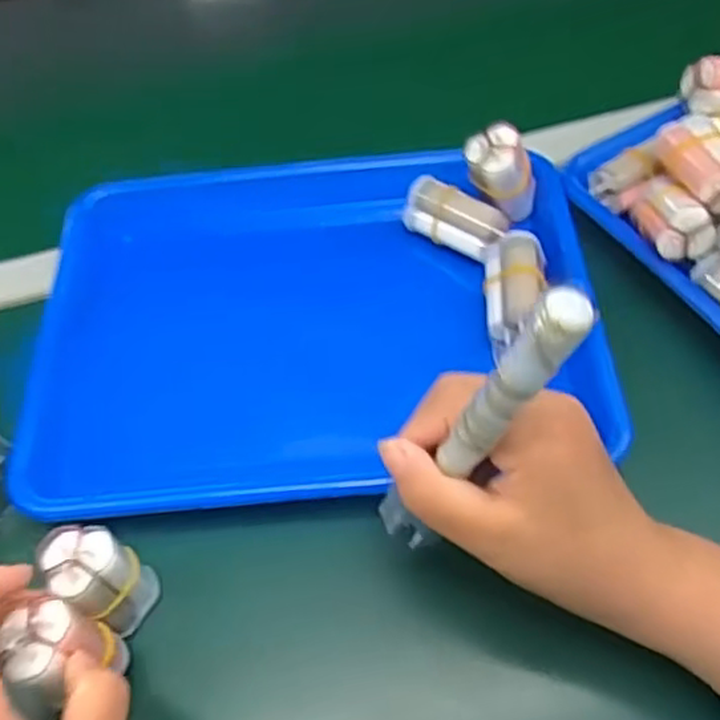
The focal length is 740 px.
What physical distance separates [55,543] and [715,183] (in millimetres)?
404

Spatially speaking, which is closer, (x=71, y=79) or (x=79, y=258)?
(x=79, y=258)

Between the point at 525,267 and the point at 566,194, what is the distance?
88mm

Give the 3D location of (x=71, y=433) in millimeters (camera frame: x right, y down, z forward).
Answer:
(-173, 44, 445)

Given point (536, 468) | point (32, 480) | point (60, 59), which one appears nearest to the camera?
point (536, 468)

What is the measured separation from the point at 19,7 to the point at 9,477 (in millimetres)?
1623

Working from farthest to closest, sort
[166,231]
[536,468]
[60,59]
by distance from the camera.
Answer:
[60,59]
[166,231]
[536,468]

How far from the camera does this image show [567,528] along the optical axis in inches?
11.32

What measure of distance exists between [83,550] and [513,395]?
21.0cm

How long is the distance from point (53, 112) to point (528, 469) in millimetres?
1843

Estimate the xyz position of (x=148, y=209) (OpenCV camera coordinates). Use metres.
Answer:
(-0.151, -0.107, 0.530)

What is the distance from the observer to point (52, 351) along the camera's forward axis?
459 millimetres

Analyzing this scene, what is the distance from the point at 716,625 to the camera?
0.289 metres

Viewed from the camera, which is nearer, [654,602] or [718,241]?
[654,602]

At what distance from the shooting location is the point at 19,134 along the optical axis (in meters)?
1.771

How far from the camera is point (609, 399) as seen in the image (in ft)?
1.319

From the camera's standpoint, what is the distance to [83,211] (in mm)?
511

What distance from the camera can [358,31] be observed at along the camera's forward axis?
2.362 m

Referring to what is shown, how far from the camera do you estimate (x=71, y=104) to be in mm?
1829

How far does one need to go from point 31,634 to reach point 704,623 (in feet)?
0.894

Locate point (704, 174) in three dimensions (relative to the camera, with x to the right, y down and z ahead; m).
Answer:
(0.201, -0.108, 0.434)

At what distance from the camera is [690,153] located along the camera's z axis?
1.465 ft
